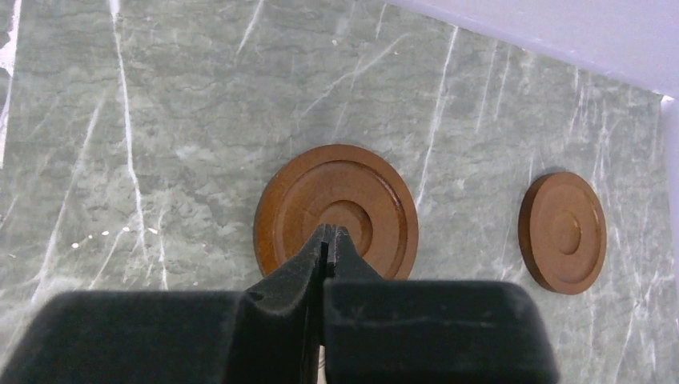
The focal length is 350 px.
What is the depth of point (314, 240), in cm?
11.9
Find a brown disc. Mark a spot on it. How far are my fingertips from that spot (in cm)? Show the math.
Where the fingertips would meet: pixel (332, 234), depth: about 14.9 cm
Brown disc: pixel (338, 187), depth: about 22.0 cm
Ahead = object depth - fingertip depth = 22.0 - 14.9 = 7.1 cm
Right of the fingertips: about 0.1 cm
Down from the fingertips: about -2.0 cm
Straight-line distance = sqrt(ahead^2 + right^2 + down^2) = sqrt(7.1^2 + 0.1^2 + (-2.0)^2) = 7.4 cm
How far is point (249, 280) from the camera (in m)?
0.199
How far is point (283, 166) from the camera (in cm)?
20.7
